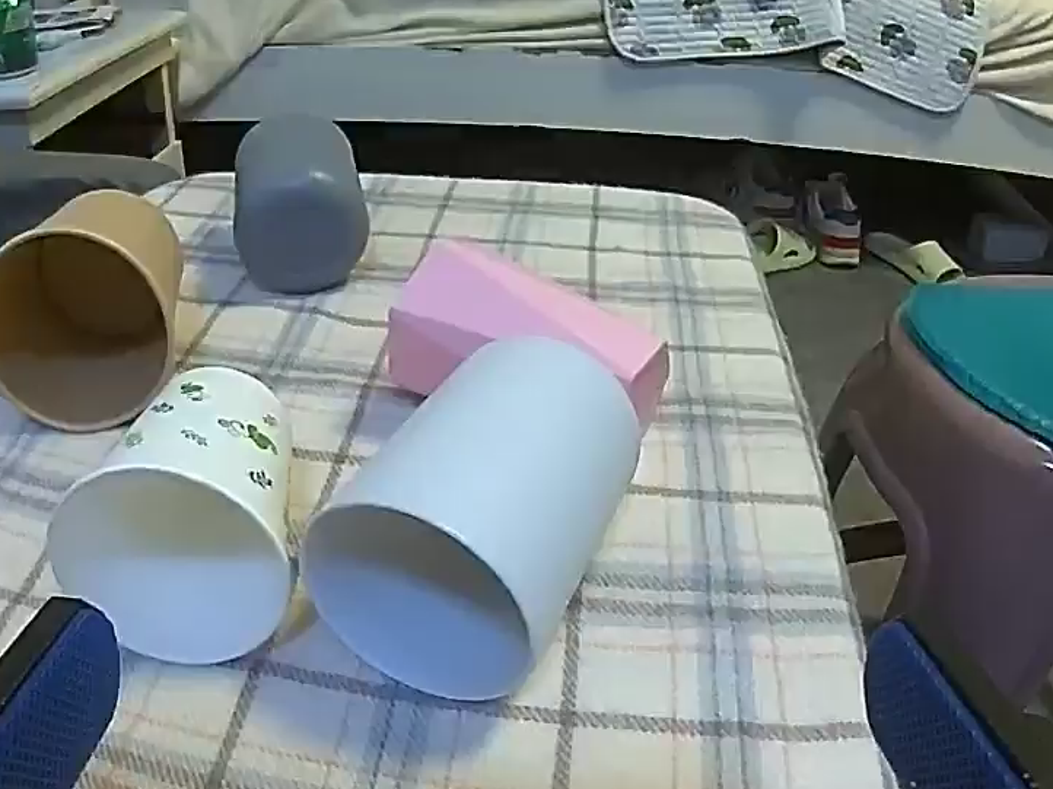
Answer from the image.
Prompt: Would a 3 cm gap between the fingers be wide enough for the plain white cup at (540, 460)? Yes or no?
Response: no

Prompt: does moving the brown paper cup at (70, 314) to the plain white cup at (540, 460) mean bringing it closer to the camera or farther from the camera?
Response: closer

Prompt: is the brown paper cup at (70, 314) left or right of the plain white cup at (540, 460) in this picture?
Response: left

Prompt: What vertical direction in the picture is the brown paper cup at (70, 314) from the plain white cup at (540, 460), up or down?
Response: up

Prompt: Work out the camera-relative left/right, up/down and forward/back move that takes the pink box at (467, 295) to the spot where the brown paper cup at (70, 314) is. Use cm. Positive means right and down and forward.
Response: (-19.5, 0.3, 6.7)

